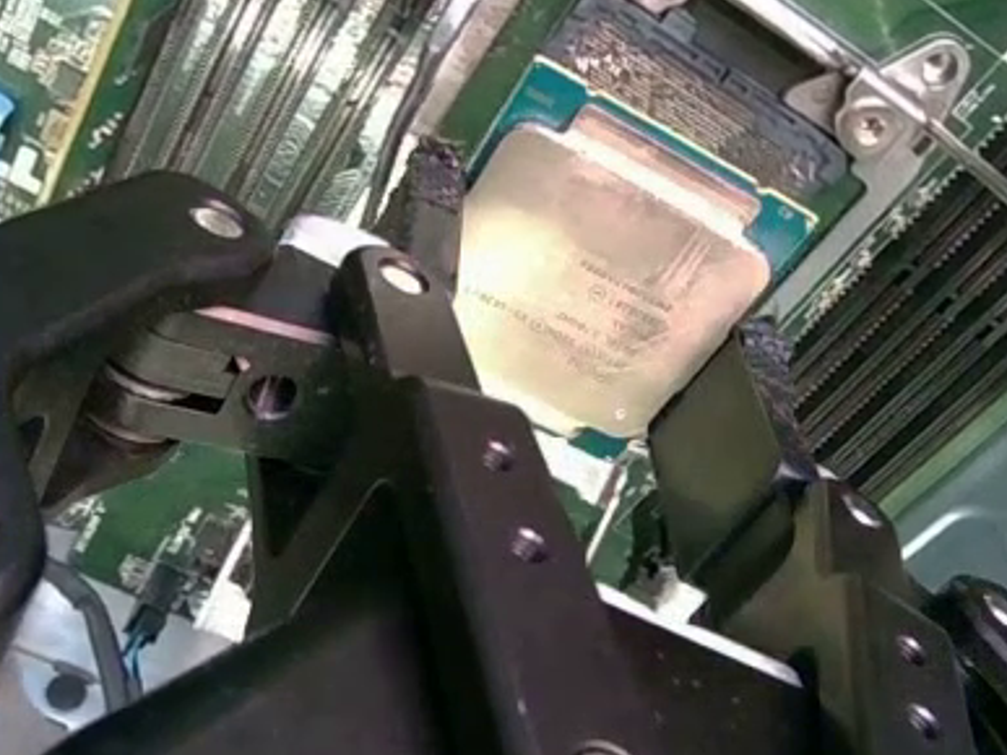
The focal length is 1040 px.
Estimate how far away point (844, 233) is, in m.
0.176
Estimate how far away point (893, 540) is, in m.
0.119
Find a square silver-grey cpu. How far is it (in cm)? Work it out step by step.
Location: (628, 292)
Edge pixels: (466, 195), (720, 343)
Size in pixels = √((720 − 466)² + (343 − 195)²) = 294 px
Real size ≈ 4.3 cm
Distance = focal length × real size / size in pixels = 1040 × 4.3 / 294 = 15.2 cm
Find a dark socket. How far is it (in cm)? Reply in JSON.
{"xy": [685, 58], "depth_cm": 15.9}
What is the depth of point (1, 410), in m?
0.071
